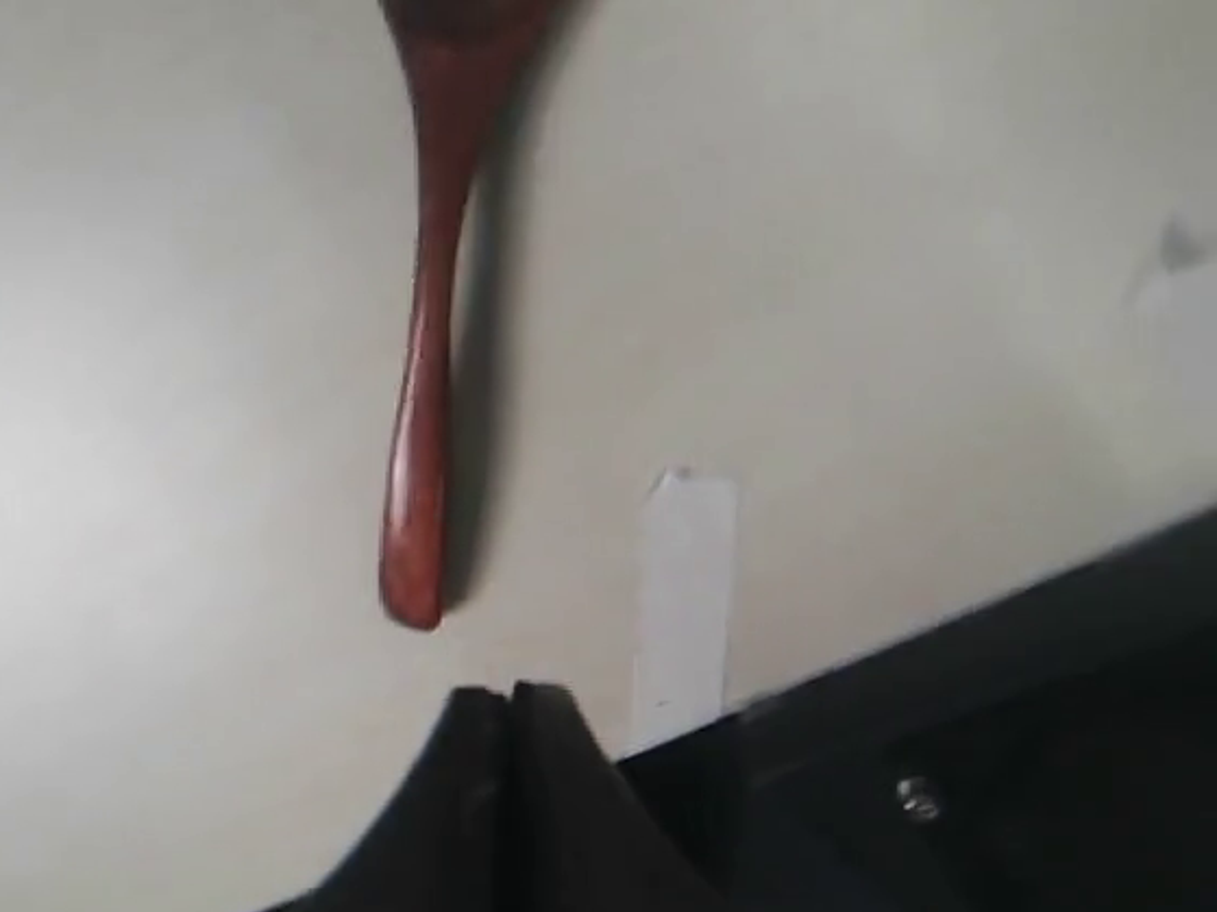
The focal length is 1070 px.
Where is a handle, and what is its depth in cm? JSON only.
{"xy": [416, 488], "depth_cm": 22.2}
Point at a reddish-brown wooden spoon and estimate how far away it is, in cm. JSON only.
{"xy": [464, 48], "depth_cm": 18.8}
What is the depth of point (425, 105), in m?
0.194
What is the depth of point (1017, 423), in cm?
21.0
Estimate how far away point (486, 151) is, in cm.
20.6
